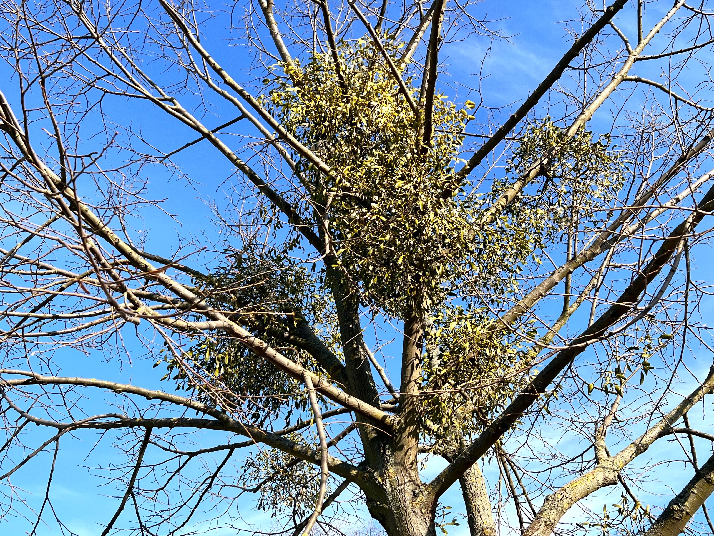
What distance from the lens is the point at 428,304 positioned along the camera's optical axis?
4.56 meters

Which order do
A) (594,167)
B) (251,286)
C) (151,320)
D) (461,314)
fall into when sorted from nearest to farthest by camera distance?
(151,320)
(251,286)
(461,314)
(594,167)

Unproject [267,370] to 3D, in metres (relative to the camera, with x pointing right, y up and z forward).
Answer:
(-0.75, -0.85, 5.27)

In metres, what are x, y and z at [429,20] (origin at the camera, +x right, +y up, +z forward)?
(0.74, 2.51, 6.42)

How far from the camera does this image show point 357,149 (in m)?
4.83

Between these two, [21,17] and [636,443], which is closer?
[21,17]

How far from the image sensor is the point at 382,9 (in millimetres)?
6418

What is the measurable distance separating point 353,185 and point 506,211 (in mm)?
1665

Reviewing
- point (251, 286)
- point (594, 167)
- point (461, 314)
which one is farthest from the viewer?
point (594, 167)

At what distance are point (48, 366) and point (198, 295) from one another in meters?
1.11

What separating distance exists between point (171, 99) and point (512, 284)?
10.3ft

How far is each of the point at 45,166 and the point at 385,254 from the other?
89.1 inches

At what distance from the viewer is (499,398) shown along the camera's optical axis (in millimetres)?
4598

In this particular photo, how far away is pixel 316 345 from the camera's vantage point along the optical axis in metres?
5.25

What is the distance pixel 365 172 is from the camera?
465 centimetres

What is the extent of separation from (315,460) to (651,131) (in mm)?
3268

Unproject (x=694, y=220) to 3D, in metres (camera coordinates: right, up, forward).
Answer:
(1.72, 0.24, 3.21)

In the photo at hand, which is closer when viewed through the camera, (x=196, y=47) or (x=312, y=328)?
(x=196, y=47)

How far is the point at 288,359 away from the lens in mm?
4414

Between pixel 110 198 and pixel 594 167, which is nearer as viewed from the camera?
pixel 110 198

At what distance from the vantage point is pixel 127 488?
508cm

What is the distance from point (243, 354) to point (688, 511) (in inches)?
131

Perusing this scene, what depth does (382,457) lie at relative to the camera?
477cm
